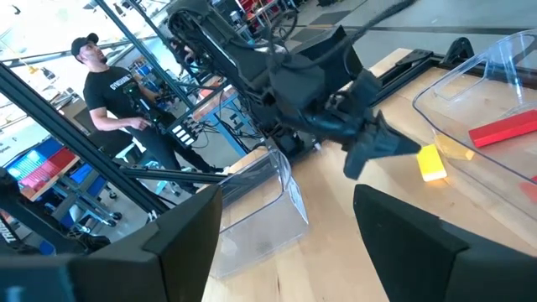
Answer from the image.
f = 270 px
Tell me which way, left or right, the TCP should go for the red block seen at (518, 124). right
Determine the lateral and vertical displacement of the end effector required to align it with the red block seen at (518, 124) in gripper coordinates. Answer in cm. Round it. right 32, down 4
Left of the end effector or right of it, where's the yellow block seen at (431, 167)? right
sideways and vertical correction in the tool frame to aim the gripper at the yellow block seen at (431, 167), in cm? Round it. right 23, down 11
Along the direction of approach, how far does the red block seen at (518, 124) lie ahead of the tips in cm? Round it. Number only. 25
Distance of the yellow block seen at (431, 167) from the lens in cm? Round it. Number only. 39
